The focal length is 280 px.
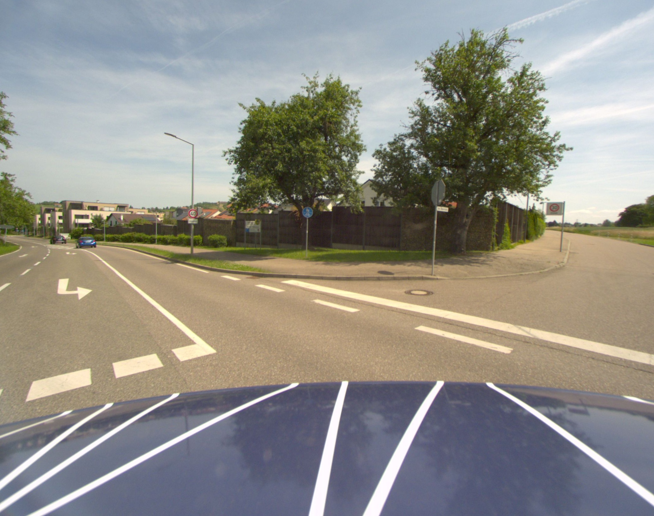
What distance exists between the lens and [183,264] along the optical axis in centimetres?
1659

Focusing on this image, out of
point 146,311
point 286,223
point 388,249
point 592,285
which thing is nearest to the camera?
point 146,311

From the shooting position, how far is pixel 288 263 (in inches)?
592

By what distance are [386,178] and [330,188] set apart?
539 cm

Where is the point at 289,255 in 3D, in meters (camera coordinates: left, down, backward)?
(2.33, -0.22, -18.29)

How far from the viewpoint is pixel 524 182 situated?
11306 millimetres

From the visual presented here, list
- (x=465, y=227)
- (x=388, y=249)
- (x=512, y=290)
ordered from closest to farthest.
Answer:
(x=512, y=290)
(x=465, y=227)
(x=388, y=249)

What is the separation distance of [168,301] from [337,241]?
16.6 m

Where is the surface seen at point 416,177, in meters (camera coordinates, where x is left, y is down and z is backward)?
(-4.90, -4.38, -14.75)

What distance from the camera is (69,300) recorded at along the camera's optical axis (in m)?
7.89

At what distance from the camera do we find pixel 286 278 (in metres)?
10.7

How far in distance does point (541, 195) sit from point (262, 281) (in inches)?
536

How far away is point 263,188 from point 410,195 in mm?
7973

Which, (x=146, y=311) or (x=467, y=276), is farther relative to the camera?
(x=467, y=276)

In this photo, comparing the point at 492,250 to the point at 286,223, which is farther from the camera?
the point at 286,223

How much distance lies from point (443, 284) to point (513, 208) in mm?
15218

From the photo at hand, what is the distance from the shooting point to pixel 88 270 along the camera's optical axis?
48.5 feet

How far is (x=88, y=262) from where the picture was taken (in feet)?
63.6

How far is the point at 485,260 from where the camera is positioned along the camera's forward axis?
13.8 meters

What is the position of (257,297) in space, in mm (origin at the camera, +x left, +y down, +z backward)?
(1939, 1080, -8181)

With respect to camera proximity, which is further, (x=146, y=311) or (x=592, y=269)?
(x=592, y=269)

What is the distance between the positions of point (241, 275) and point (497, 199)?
14302 millimetres

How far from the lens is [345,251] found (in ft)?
67.2
